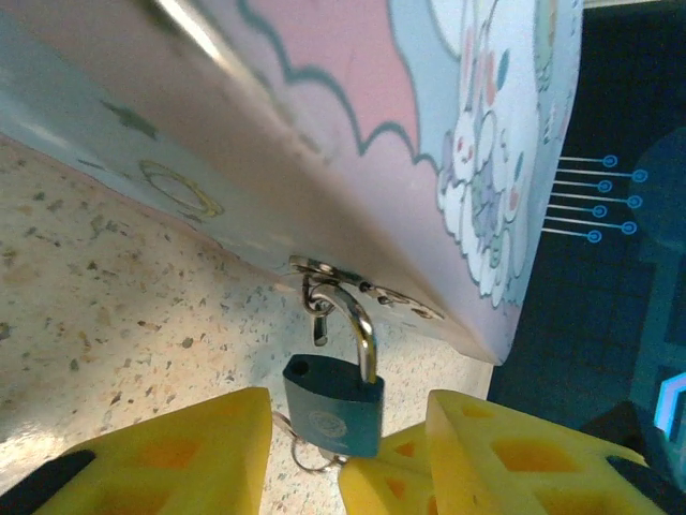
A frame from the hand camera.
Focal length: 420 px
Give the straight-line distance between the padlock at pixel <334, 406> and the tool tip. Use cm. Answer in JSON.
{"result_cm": 0.5}

